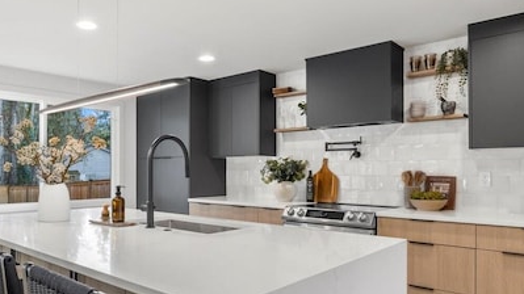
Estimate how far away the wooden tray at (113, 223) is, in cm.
250.0
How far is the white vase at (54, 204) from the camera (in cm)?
258.8
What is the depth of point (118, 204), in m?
2.490
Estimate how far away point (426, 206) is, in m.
3.182
